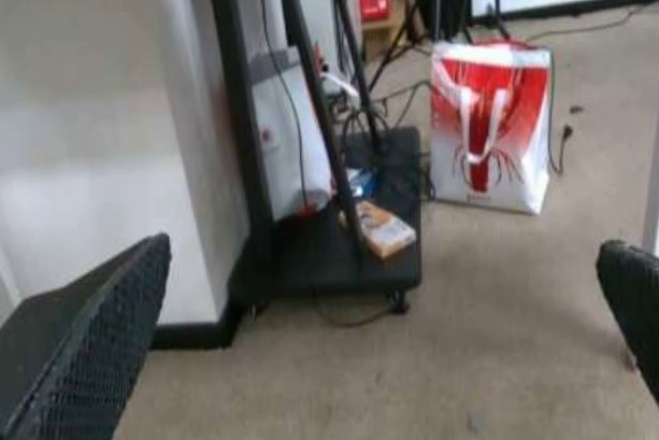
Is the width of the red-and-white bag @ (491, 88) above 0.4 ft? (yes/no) yes
